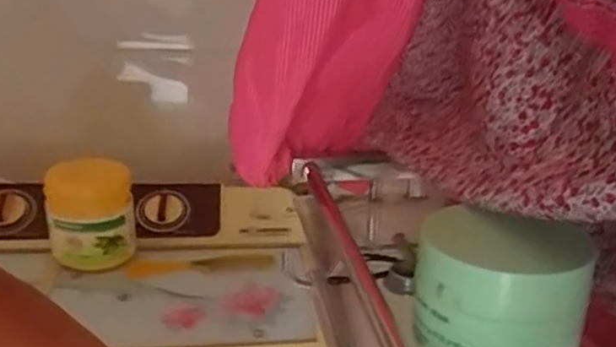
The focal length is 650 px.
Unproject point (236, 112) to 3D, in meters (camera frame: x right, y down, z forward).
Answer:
(-0.050, -0.043, 0.482)

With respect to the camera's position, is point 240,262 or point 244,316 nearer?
point 244,316

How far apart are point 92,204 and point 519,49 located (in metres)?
0.715

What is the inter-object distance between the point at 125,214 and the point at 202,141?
1.896 ft

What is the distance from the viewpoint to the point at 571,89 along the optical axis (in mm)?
317

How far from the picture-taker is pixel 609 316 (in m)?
0.324

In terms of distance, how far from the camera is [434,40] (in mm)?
550

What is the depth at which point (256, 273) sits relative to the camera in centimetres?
93.9

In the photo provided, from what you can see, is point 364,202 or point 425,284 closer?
point 425,284

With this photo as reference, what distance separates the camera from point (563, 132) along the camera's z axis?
30.0 cm

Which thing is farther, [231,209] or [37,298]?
[231,209]

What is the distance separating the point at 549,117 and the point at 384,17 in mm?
153

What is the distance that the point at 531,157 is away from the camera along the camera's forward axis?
12.40 inches

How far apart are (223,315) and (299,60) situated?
1.682 feet

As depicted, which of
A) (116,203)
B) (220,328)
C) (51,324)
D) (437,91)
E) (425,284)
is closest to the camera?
(425,284)

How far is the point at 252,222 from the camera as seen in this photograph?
1.091 m

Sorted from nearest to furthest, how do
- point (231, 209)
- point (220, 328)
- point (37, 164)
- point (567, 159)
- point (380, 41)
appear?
point (567, 159) → point (380, 41) → point (220, 328) → point (231, 209) → point (37, 164)

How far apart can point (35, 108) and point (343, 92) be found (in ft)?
3.056

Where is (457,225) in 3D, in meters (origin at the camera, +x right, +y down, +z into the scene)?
(0.085, 0.029, 0.362)

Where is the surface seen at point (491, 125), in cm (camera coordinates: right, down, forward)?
(10.0, -2.6, 35.1)

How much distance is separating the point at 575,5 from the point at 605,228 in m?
0.114

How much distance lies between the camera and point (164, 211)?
1065 mm

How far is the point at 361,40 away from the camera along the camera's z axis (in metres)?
0.447
